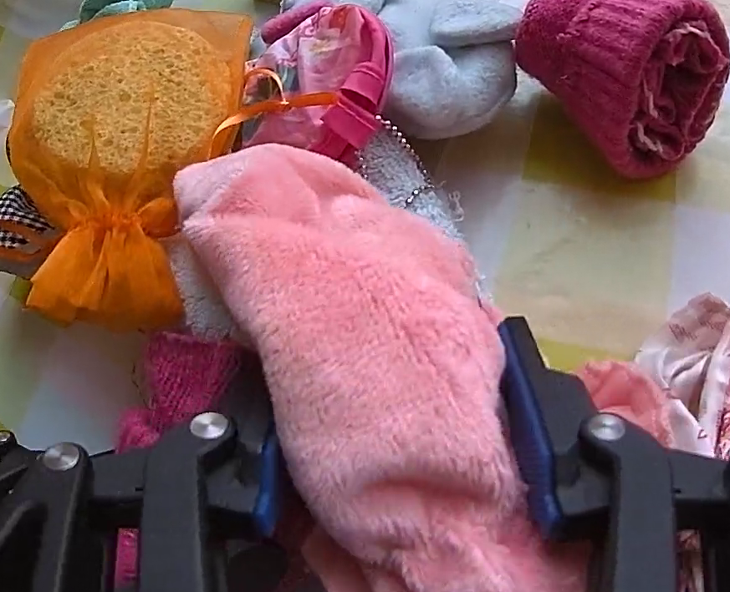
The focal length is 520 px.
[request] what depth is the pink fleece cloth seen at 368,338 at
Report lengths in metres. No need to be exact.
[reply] roughly 0.09 m
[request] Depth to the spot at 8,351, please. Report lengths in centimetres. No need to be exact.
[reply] roughly 21 cm
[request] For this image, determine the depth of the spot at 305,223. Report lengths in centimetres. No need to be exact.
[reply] roughly 10 cm
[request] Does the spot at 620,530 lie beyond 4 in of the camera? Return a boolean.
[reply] false
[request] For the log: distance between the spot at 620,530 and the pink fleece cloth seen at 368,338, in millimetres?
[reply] roughly 51 mm
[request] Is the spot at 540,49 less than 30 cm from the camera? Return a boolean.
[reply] true
